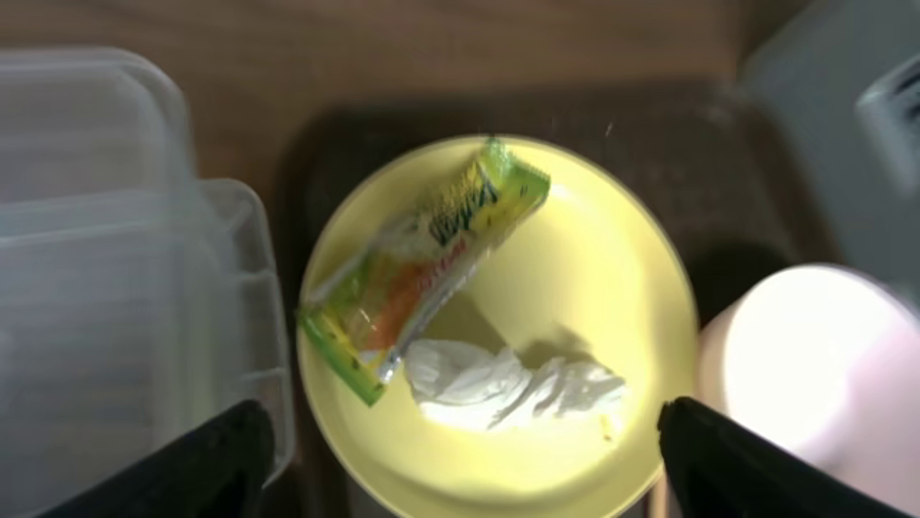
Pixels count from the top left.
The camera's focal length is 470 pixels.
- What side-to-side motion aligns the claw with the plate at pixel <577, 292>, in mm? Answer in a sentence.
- In the left-right direction, the plate at pixel <577, 292> is displaced from the claw by 61 mm to the right.
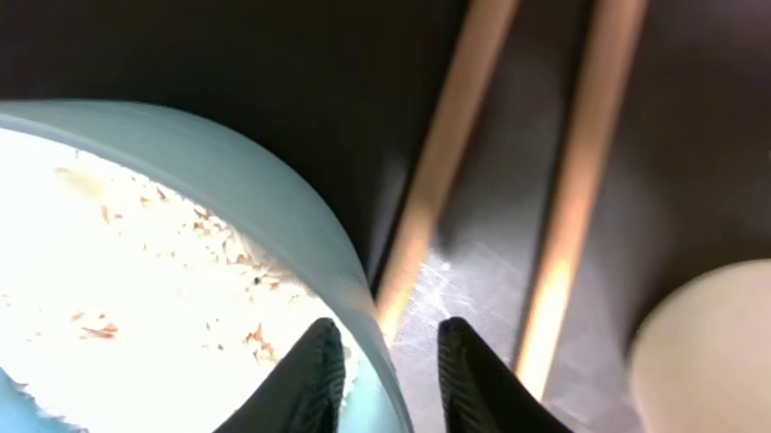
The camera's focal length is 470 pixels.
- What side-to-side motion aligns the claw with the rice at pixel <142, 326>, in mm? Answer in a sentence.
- In the left-right direction, the rice at pixel <142, 326> is displaced from the claw by 55 mm to the left.
